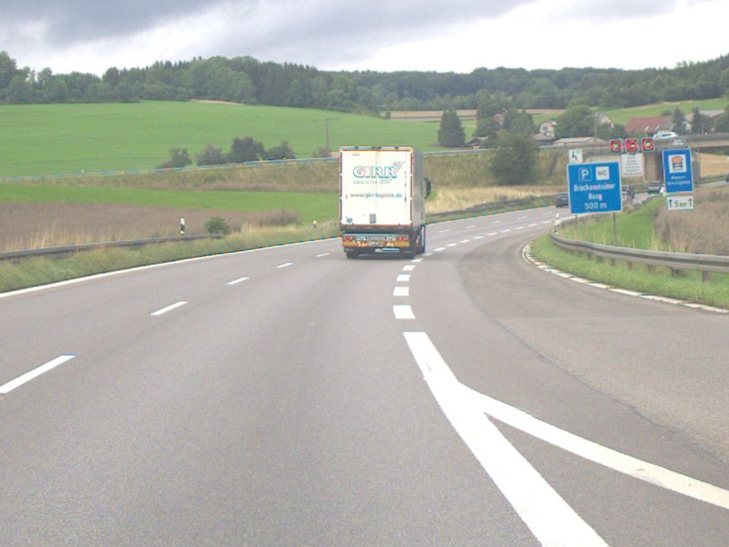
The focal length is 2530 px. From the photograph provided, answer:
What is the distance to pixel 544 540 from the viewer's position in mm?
12025

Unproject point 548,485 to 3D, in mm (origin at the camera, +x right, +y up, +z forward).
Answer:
(1063, -1217, 14665)

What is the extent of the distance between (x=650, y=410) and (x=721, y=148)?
33176mm

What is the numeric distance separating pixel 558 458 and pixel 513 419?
2817 mm

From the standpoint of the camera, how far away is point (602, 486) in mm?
14728

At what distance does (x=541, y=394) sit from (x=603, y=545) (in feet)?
32.9

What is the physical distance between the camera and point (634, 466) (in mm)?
15729

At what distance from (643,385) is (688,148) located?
29815 mm

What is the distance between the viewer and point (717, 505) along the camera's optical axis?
45.3 ft

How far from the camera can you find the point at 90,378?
23.6m

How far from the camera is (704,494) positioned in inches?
556

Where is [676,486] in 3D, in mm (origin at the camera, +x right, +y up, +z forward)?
(1796, -1220, 14660)

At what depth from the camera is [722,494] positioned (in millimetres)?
14139

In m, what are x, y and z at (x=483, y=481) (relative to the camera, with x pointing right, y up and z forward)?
(0.69, -1.20, 14.70)

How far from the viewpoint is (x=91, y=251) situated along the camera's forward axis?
63967 mm

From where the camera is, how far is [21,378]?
23426 mm
